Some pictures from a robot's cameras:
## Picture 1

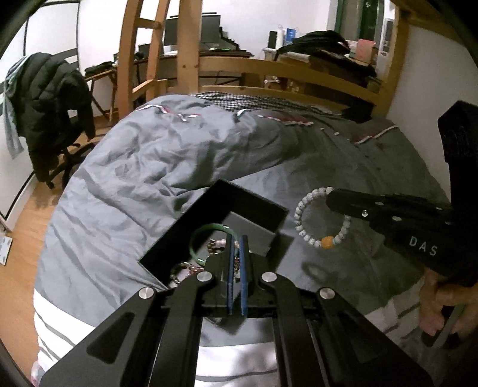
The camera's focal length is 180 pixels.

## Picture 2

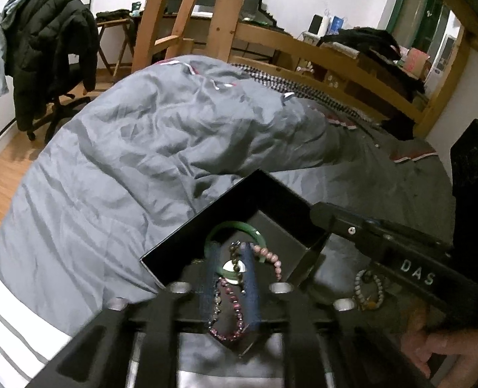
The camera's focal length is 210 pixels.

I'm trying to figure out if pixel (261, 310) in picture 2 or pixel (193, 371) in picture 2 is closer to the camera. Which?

pixel (261, 310) in picture 2

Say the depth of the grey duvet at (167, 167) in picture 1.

around 32.1 centimetres

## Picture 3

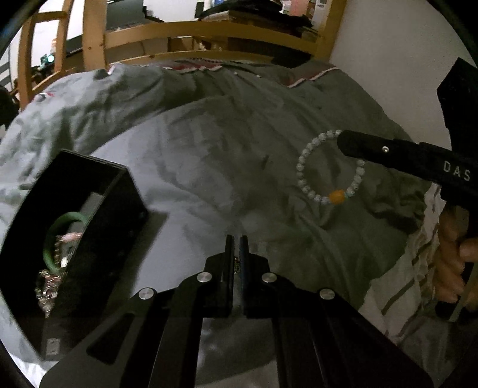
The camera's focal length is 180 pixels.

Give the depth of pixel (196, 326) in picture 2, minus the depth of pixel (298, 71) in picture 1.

-59.3 centimetres

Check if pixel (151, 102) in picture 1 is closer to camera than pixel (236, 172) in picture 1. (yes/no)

no

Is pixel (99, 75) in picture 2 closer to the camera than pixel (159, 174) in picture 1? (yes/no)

no

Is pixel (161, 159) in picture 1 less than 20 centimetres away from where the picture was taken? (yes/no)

no

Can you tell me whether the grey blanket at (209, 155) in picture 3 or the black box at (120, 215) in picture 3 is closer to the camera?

the black box

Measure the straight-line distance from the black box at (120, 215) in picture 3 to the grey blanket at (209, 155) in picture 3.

around 12.9 centimetres

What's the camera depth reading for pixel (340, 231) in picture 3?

around 19.2 centimetres

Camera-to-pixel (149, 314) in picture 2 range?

around 6.1 centimetres

